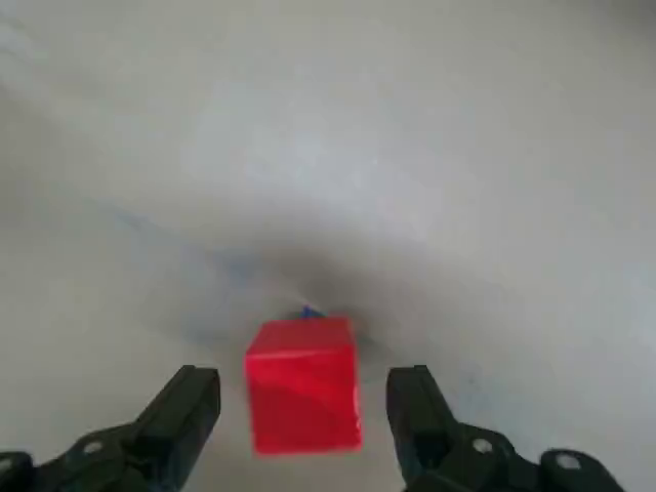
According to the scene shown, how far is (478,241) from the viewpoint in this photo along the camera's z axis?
272mm

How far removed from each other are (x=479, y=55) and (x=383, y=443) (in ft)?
0.906

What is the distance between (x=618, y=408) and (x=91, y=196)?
0.401m

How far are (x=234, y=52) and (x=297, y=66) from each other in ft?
0.141

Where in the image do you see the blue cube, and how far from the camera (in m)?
(309, 313), 0.276 m

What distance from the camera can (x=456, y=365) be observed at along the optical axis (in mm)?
280

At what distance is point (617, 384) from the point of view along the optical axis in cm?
28.2

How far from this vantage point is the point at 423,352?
0.916 feet

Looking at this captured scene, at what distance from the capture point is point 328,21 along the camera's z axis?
259mm

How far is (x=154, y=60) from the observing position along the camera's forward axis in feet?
0.857

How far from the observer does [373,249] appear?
27.3 cm

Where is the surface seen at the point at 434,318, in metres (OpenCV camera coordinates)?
(0.072, 0.048, 0.277)

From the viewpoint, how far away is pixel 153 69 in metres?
0.262

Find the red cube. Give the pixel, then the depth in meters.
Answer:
[304,398], 0.176 meters

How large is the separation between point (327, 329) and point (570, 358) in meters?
0.184

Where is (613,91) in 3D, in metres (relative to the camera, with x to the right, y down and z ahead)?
(0.189, -0.106, 0.263)
